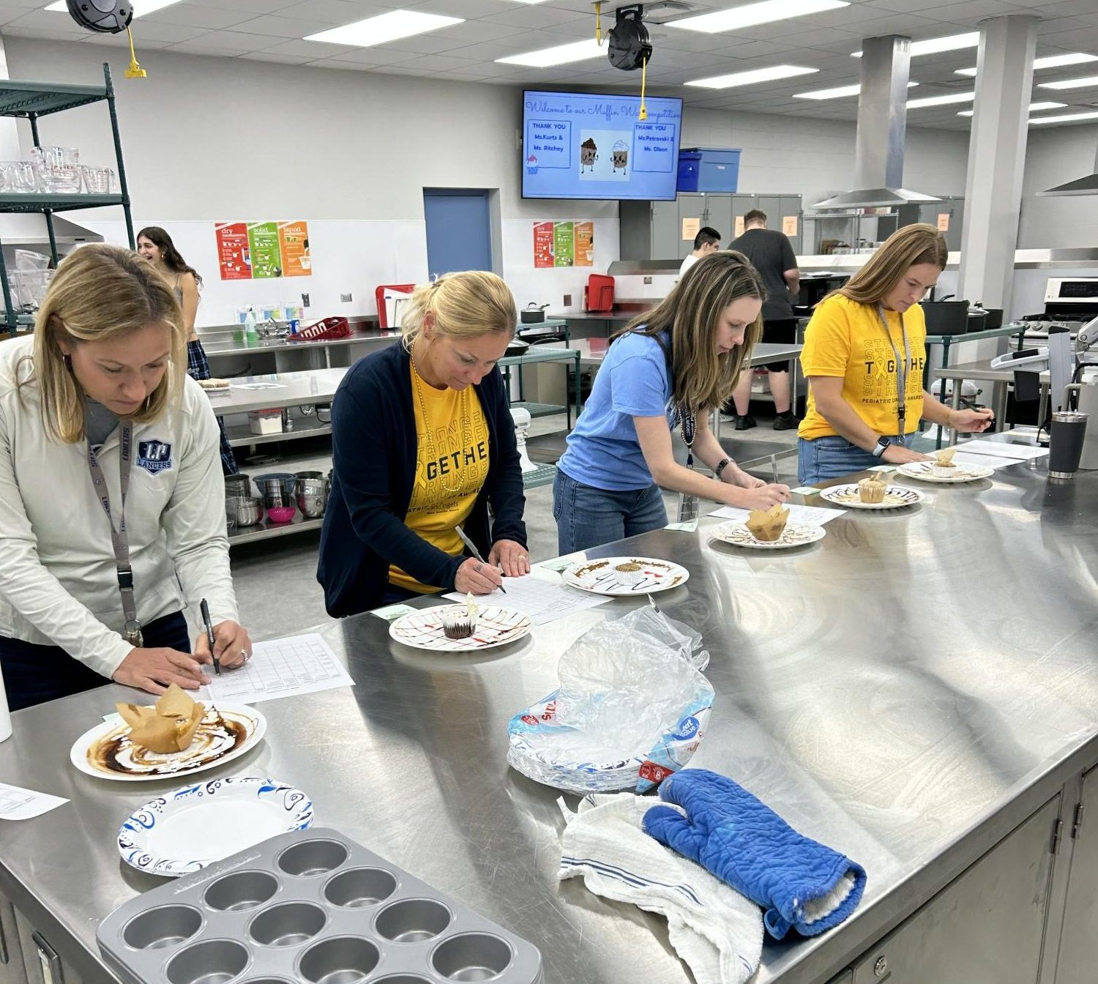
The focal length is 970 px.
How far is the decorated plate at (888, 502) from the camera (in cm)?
251.8
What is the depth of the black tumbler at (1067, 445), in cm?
272.3
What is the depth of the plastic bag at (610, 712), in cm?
126.1
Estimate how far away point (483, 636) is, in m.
1.670
